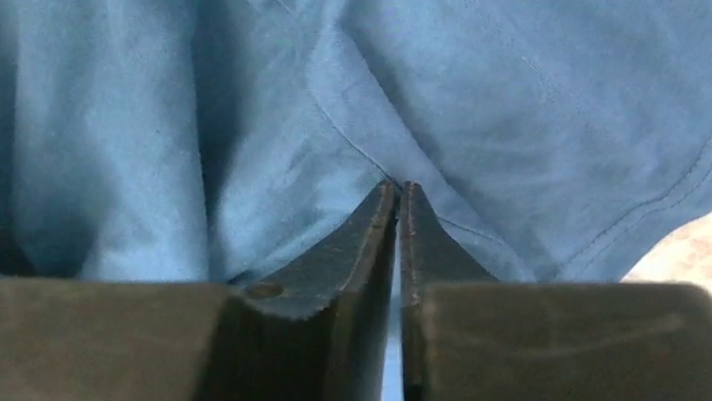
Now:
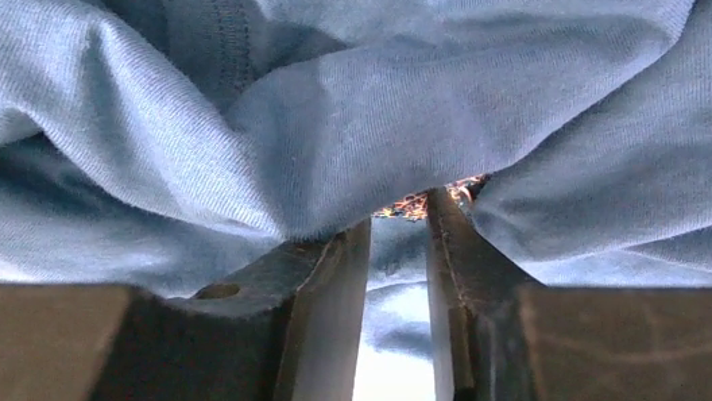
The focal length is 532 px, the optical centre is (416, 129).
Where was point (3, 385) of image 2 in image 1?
on the gripper
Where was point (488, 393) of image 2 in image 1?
on the gripper
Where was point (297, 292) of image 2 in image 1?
on the gripper
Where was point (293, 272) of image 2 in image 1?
on the gripper
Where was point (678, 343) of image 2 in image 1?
on the gripper
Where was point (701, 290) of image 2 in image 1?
on the gripper
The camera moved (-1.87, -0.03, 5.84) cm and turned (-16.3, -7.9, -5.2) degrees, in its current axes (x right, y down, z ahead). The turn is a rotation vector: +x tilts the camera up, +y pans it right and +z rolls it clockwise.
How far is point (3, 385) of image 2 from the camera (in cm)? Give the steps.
In image 1: it moves with the camera, so can't triangulate
Estimated depth ≈ 3.0 cm
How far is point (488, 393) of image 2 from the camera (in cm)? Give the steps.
In image 1: it moves with the camera, so can't triangulate
Estimated depth ≈ 5.2 cm
